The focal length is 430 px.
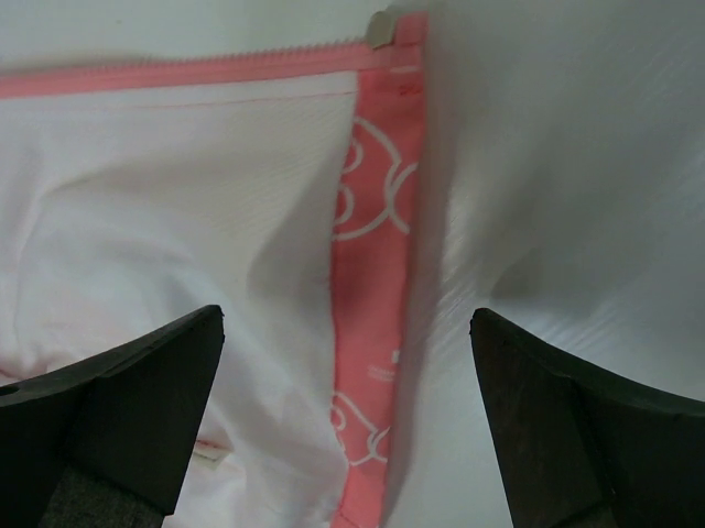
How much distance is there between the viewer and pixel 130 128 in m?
0.183

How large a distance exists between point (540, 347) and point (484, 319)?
0.099 feet

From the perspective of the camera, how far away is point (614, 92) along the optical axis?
0.117m

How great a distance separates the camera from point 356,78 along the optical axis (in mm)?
140

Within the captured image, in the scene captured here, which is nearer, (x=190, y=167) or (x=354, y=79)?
(x=354, y=79)

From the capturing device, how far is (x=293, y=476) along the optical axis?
233 millimetres

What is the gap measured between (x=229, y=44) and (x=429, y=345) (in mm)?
134

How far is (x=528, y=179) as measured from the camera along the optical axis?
0.133 metres

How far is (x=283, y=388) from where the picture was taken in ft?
0.692

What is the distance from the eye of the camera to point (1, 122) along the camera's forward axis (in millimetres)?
212

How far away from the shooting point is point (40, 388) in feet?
0.251

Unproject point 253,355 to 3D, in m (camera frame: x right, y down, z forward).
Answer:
(-0.053, 0.046, 0.209)

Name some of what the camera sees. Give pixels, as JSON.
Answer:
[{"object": "pink hem band", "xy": [380, 276]}]

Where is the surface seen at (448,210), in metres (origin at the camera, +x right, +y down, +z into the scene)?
(0.029, -0.017, 0.146)

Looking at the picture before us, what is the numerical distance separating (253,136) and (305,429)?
0.467 feet

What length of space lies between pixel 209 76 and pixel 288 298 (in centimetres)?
9.3

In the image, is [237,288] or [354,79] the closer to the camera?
[354,79]

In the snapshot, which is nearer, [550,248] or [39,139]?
[550,248]
